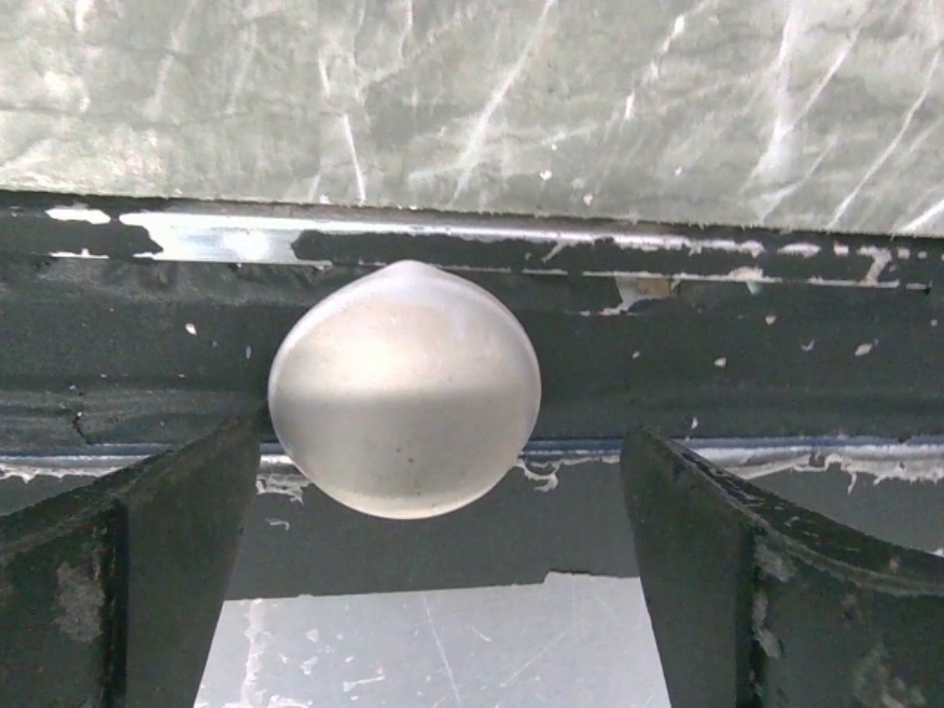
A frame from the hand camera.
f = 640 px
(1) How far must the fingertips go to be at the white round dome, in mm? Just the number.
Solution: 21
